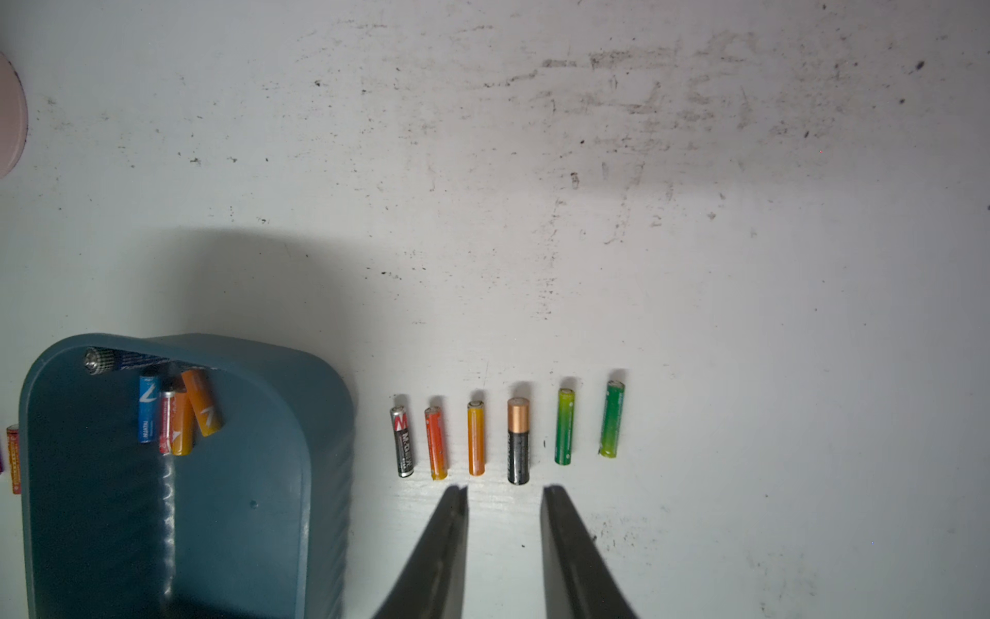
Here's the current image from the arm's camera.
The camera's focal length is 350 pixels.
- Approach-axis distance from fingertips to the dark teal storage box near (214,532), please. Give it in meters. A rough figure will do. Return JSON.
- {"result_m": 0.09}
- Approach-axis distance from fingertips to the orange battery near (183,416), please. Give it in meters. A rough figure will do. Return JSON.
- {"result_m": 0.12}
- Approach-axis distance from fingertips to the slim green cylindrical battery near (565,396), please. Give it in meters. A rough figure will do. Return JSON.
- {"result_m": 0.10}
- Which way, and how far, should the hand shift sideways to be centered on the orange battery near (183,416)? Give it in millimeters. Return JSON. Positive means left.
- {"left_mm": 212}
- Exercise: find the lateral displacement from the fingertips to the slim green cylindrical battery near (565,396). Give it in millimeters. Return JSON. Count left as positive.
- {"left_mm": -42}
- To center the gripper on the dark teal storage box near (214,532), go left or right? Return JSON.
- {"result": "left"}
